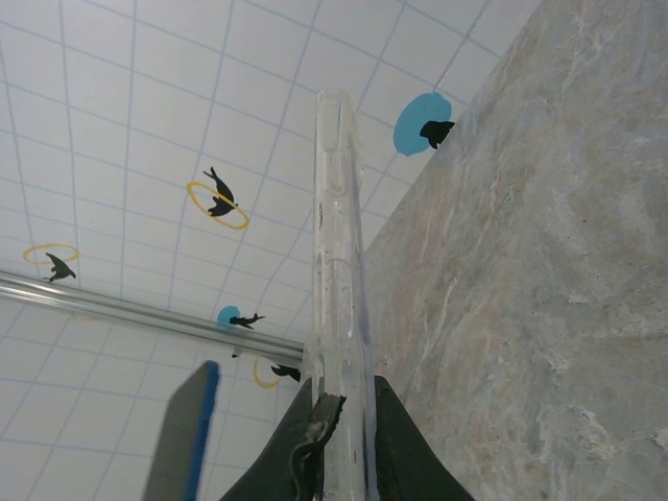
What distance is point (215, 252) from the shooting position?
69.1cm

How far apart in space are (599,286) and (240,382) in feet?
2.36

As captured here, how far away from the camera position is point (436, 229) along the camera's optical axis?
0.45 meters

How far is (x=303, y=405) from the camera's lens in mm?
78

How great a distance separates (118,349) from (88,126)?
429mm

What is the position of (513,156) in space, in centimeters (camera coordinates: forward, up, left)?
(35.4, 8.3, -15.2)

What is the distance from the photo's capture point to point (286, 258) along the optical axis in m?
0.69

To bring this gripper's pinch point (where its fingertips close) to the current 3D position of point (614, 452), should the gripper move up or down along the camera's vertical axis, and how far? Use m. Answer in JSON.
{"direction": "down", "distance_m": 0.066}

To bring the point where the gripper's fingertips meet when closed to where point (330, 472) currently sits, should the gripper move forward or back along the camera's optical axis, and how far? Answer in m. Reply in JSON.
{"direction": "back", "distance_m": 0.023}

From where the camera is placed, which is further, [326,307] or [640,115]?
[640,115]

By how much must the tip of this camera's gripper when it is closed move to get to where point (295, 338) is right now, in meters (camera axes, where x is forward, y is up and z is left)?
(0.788, -0.154, 0.093)

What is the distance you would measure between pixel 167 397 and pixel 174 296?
0.18 meters

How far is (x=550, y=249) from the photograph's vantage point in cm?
28.2

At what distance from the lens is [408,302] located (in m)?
0.46

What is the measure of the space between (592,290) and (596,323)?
0.02m

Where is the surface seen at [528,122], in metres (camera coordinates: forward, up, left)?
(0.347, 0.110, -0.163)

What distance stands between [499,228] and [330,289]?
0.947 feet

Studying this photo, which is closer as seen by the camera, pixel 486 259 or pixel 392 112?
pixel 486 259

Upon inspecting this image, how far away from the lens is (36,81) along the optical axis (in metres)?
0.48

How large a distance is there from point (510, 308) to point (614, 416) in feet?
0.34

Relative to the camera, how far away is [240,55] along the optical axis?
45.4 cm

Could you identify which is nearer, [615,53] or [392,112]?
[615,53]

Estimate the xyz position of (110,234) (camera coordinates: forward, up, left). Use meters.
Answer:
(0.667, 0.028, 0.375)

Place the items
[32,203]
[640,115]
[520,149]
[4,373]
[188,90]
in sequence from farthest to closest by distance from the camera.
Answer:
[4,373] → [32,203] → [188,90] → [520,149] → [640,115]

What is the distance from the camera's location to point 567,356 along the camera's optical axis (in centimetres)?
24.4

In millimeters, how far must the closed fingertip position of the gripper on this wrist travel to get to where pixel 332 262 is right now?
32

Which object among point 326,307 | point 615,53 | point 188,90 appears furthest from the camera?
point 188,90
